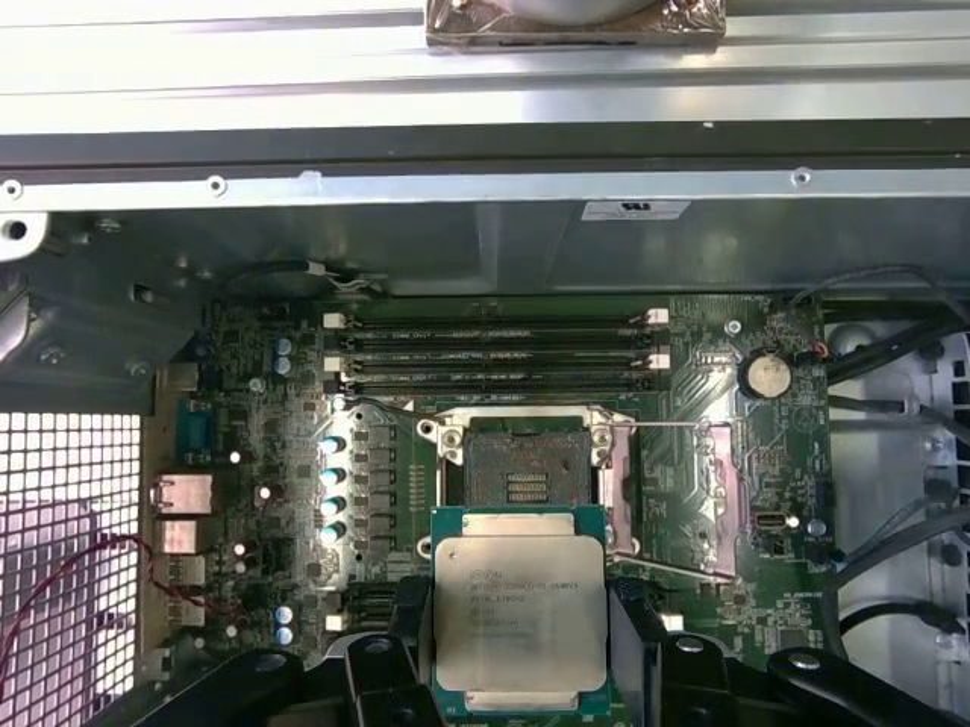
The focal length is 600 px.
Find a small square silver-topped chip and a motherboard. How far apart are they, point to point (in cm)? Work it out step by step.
Small square silver-topped chip: pixel (520, 602), depth ≈ 15.1 cm
Motherboard: pixel (341, 424), depth ≈ 28.5 cm
Offset across the image ≈ 8.3 cm
Depth offset = 28.5 − 15.1 = 13.4 cm
Total distance = √(offset across the image² + depth offset²) = √(8.3² + 13.4²) = 15.8 cm
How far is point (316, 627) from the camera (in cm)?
27.6
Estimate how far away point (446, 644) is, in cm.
15.1
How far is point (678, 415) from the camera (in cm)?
28.3
